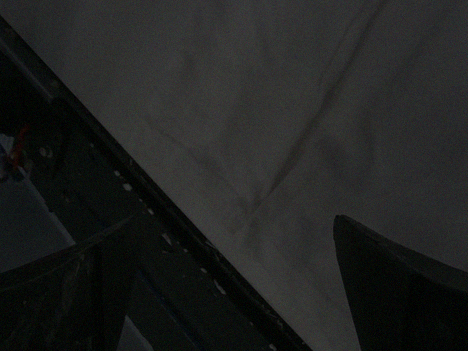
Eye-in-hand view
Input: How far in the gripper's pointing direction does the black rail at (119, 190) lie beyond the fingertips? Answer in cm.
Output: 10.4 centimeters.
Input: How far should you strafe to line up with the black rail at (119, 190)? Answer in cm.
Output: 11.6 centimeters to the left.
